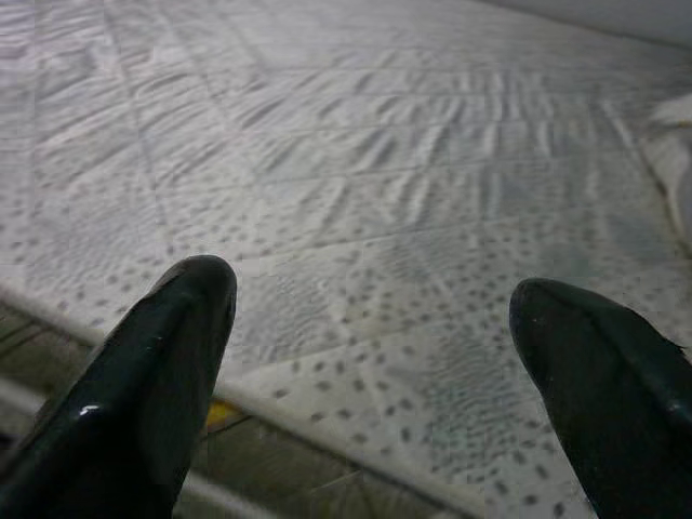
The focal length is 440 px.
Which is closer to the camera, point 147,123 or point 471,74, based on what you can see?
point 147,123

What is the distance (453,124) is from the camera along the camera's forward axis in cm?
59.6

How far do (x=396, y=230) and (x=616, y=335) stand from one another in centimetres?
33.9

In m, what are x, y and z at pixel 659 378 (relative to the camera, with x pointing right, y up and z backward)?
(0.043, -0.017, -0.060)

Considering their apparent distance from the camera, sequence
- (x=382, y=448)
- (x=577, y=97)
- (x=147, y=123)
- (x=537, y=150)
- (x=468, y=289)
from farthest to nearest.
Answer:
(x=577, y=97) → (x=537, y=150) → (x=147, y=123) → (x=468, y=289) → (x=382, y=448)

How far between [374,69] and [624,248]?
455 mm

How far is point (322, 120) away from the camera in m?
0.547

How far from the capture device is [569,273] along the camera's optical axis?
0.403m

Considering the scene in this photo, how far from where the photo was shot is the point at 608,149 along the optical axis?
2.041ft

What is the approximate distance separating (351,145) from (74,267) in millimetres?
312

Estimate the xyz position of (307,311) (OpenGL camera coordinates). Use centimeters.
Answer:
(-3.0, -3.9, -32.0)

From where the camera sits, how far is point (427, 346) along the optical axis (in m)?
0.315

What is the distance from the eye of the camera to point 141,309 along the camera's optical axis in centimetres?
7.3

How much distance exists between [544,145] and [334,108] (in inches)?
11.39

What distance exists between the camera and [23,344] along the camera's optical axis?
11.34 inches

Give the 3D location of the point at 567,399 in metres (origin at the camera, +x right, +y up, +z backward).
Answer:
(0.040, -0.026, -0.079)

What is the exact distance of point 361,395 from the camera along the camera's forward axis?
0.280 m

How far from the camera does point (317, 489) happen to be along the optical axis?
25.6cm

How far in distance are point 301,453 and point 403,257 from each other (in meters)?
0.186

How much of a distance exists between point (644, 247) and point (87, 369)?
1.729ft

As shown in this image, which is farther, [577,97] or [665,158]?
[577,97]

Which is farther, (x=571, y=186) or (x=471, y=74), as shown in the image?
(x=471, y=74)

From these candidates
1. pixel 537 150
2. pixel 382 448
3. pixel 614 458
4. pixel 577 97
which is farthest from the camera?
pixel 577 97
